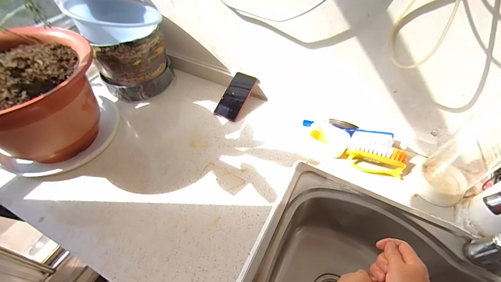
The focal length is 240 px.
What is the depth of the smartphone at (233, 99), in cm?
74.1
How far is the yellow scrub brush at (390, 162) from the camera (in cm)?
60.3
